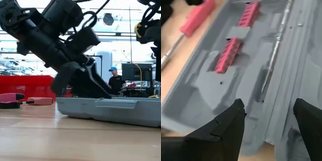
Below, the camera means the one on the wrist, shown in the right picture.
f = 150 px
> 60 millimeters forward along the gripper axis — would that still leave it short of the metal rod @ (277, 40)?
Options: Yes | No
Yes
